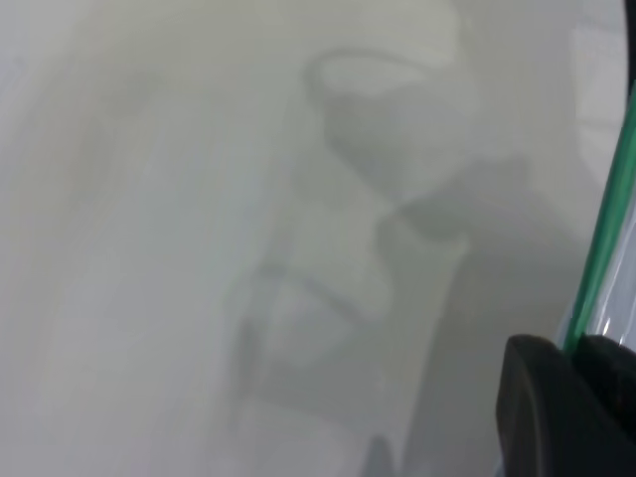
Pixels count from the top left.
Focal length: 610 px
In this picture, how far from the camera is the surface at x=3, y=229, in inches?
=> around 9.3in
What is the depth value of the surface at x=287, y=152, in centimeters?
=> around 25.7cm
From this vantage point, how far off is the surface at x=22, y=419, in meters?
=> around 0.207m
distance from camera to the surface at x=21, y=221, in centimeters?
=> around 23.8cm
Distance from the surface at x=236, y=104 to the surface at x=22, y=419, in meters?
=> around 0.149m
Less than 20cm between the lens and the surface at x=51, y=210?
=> no
